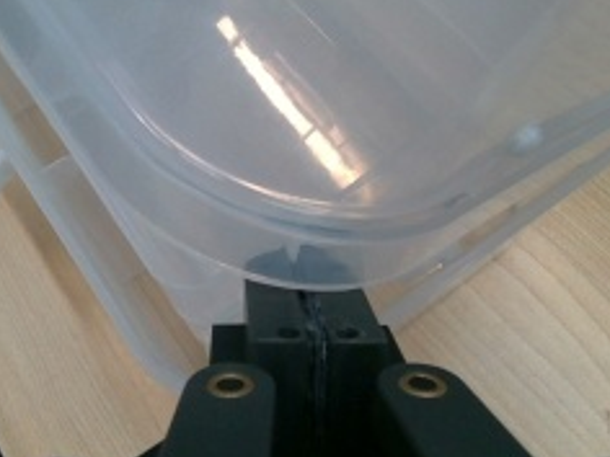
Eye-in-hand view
measured depth of the spot at (290, 411) (mm)	79
the spot at (34, 336) range from camera (mm)	247
camera range to the spot at (471, 370) (mm)	249
measured depth of the spot at (37, 305) (mm)	253
